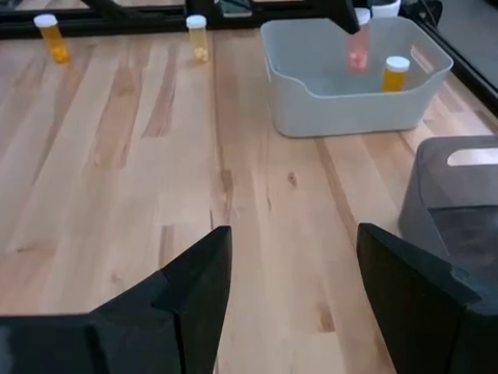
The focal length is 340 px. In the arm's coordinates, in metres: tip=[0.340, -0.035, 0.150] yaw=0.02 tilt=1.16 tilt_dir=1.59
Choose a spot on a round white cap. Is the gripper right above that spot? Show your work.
Round white cap: at (196, 21)
Where the gripper would land: below the image
Gap right in the image: about -0.111 m
Gap up in the image: about 0.423 m
Image right, in the arm's axes = (cos(yaw), sin(yaw)) = (cos(0.02), sin(0.02)) = (1.000, 0.020)
Image up, in the arm's axes = (-sin(yaw), cos(yaw)) = (-0.020, 1.000)
Move = gap right * image right + gap up * image up = -0.111 * (1.000, 0.020) + 0.423 * (-0.020, 1.000) = (-0.119, 0.421) m
New position = tip + move = (0.340, -0.035) + (-0.119, 0.421) = (0.221, 0.386) m
Distance to move = sqrt((-0.119)^2 + 0.421^2) = 0.437 m
Lined up (within 0.02 m)? 0.437 >= 0.02, so no
